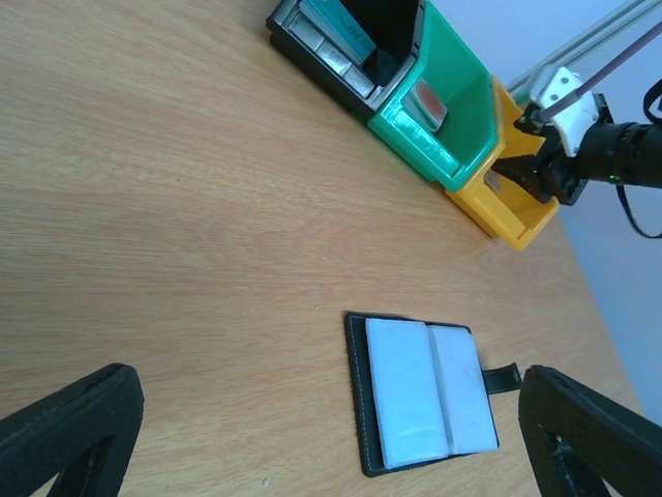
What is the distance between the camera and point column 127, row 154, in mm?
231mm.

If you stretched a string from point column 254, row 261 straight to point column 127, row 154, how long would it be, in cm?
9.7cm.

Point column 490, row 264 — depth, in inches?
18.4in.

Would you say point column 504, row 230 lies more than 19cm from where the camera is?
Yes.

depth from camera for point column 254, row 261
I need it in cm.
25.9cm.

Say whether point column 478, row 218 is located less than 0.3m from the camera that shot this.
No.

